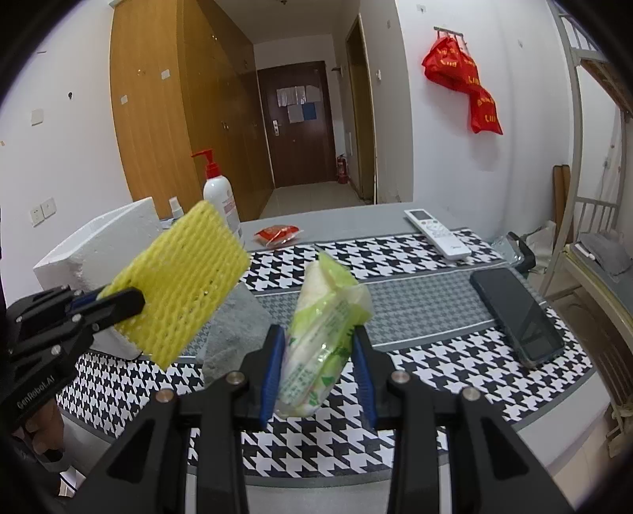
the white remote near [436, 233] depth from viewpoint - 37 centimeters.
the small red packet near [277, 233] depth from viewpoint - 43 centimeters.
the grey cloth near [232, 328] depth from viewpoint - 25 centimeters.
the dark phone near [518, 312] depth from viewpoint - 21 centimeters.
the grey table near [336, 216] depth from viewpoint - 53 centimeters.
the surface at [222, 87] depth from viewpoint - 157 centimeters.
